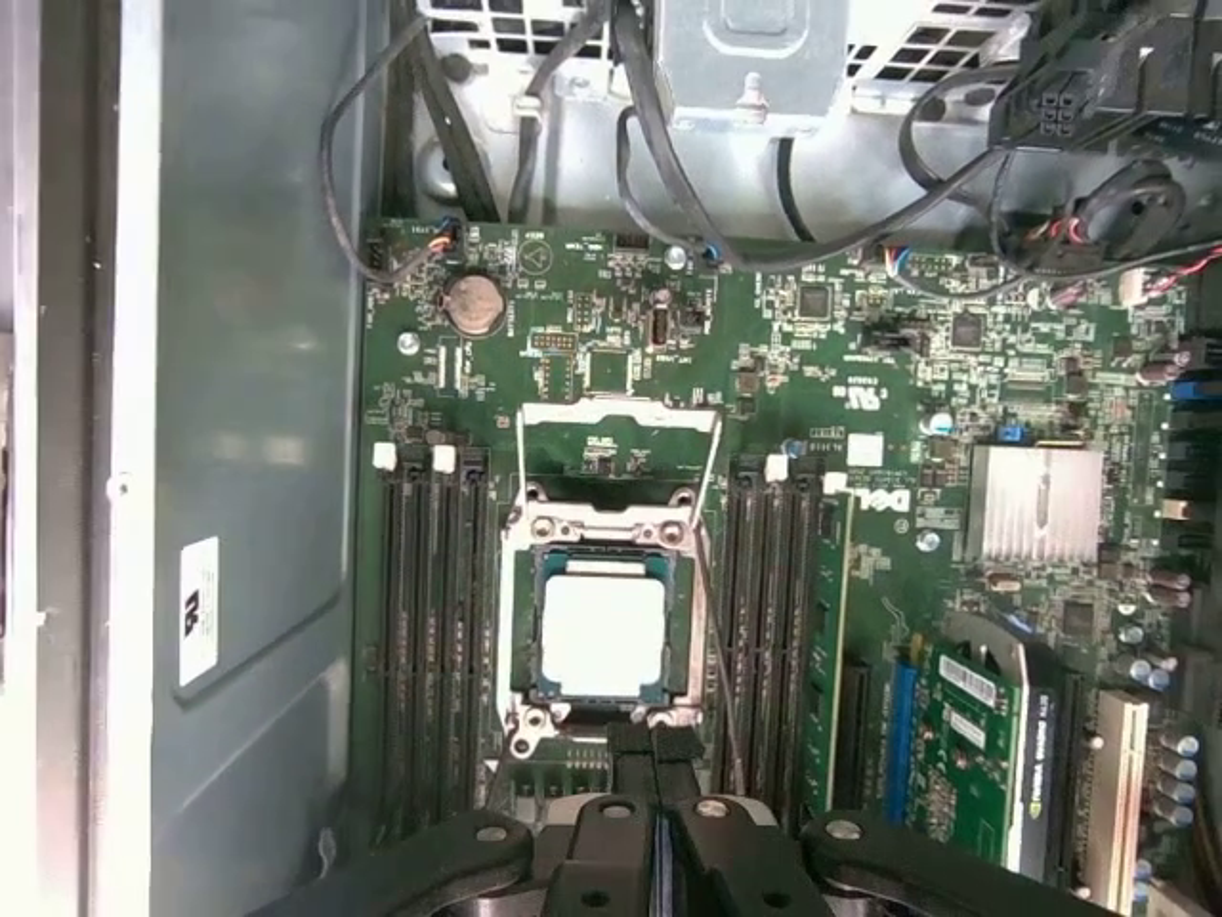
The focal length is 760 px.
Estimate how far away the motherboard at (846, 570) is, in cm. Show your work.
True size ~ 31.4 cm
Edges: (358, 541), (1191, 592)
Size in the image = sqrt((1191 - 358)**2 + (592 - 541)**2) = 835 px
Distance = focal length * true size / size in the image = 760 * 31.4 / 835 = 28.6 cm
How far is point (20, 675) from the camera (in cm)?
12.7
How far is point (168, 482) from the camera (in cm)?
15.3
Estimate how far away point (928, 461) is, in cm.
28.6
